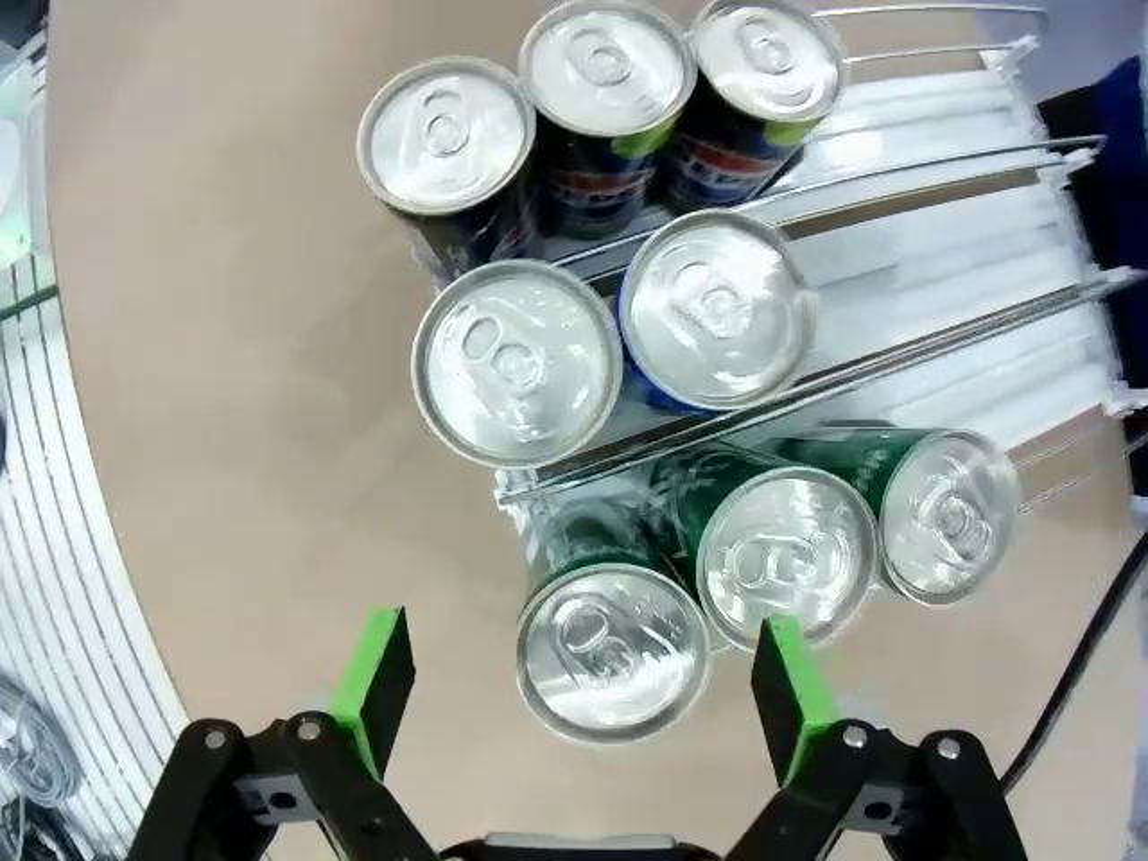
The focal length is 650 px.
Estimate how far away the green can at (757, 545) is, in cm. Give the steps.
Actual size ~ 5.0 cm
Edges: (733, 643), (779, 458)
Size in the image = sqrt((779 - 733)**2 + (643 - 458)**2) = 191 px
Depth = focal length * actual size / size in the image = 650 * 5.0 / 191 = 17.0 cm
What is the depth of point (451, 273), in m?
0.24
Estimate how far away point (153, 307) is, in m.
0.29
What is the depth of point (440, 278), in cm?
26.9
